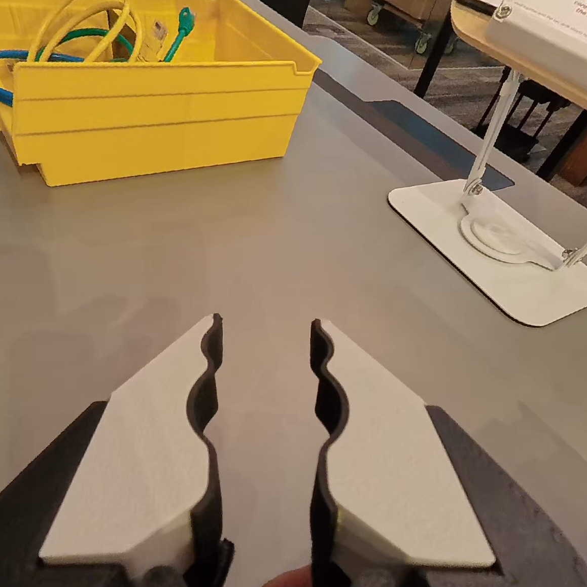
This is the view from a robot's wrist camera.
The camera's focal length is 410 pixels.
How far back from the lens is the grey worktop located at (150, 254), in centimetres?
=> I'd estimate 34.8 cm.
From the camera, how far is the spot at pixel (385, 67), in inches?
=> The depth is 131.3 in.
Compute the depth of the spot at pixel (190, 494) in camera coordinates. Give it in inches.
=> The depth is 2.6 in.
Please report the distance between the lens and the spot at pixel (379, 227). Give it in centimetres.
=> Around 46.5 cm.
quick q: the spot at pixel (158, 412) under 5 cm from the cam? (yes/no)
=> no
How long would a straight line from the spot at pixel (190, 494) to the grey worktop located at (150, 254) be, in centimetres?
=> Looks like 30.7 cm.
